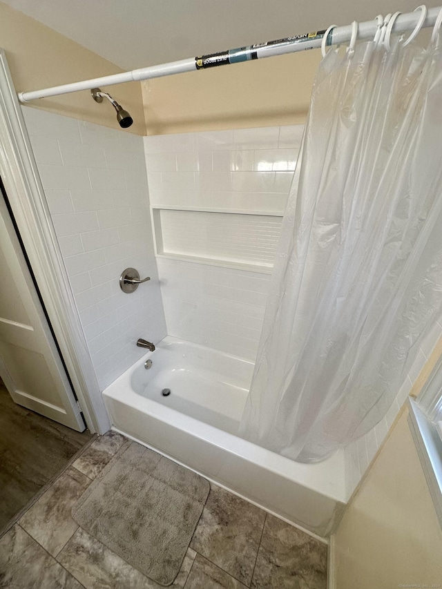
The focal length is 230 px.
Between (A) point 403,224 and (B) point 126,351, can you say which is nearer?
(A) point 403,224

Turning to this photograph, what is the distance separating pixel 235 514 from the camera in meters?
1.14

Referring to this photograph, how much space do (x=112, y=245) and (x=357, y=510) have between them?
1591 mm

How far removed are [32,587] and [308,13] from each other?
2.48 m

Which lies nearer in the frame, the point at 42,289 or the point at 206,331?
the point at 42,289

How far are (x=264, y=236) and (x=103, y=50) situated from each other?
1.17 m

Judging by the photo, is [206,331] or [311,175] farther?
[206,331]

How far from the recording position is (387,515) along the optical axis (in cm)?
61

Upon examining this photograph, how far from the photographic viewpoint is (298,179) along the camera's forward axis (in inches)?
29.1

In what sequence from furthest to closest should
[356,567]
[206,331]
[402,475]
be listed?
[206,331], [356,567], [402,475]

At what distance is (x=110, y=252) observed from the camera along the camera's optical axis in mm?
1309

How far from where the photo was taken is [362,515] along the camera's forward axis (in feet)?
2.47

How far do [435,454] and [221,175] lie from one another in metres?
1.37

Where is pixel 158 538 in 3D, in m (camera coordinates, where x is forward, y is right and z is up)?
(1.05, -0.29, -1.12)

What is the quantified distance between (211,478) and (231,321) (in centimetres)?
92

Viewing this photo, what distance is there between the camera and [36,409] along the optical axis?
5.25 feet

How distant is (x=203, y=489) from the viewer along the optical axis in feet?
4.03

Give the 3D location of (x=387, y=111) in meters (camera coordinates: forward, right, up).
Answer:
(0.61, 0.44, 0.49)

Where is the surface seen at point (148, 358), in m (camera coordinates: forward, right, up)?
(1.70, -0.54, -0.48)

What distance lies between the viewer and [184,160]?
4.36ft

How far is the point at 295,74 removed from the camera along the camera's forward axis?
3.49ft

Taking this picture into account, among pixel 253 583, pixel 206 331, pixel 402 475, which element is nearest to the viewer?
pixel 402 475

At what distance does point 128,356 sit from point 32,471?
0.78 metres
